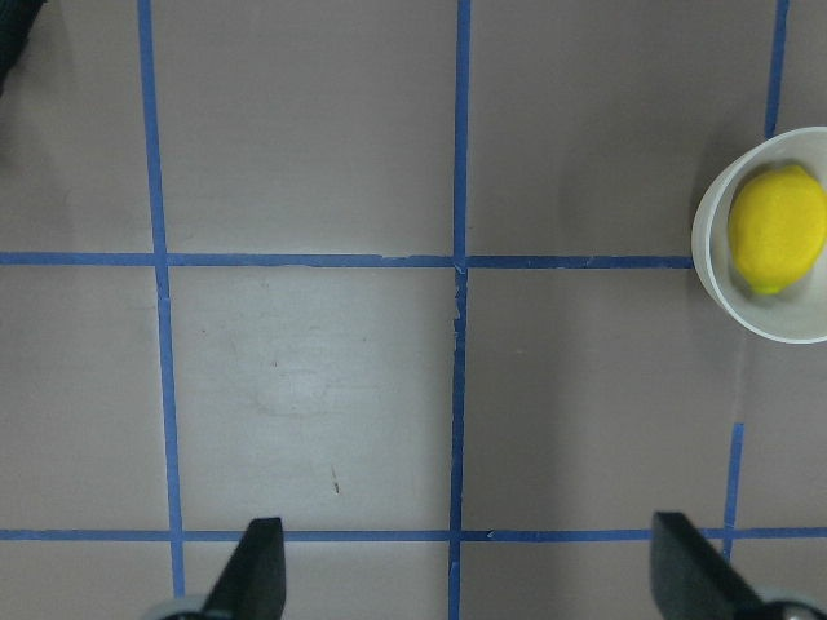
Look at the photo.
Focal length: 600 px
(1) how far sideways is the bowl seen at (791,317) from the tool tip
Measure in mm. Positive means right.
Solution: 274
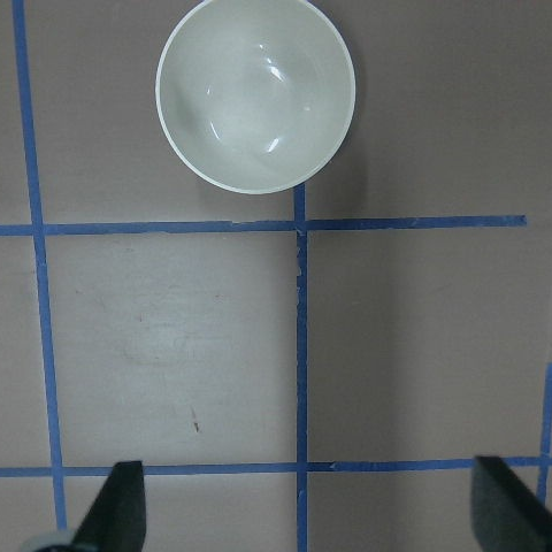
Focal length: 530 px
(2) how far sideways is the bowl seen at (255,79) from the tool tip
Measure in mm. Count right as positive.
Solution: -21
